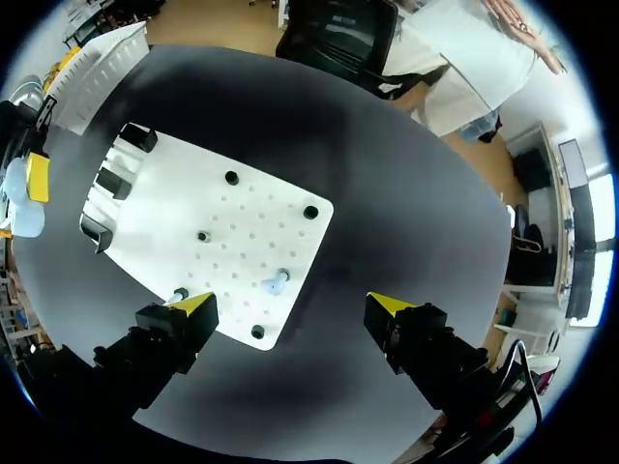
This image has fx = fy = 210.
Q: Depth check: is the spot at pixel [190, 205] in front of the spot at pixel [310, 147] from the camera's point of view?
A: yes
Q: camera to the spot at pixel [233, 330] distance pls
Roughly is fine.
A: 0.17 m
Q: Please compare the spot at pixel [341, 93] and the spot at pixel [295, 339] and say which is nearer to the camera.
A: the spot at pixel [295, 339]
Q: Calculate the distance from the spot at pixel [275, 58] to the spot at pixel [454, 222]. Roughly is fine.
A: 0.35 m
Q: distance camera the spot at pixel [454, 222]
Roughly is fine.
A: 0.22 m
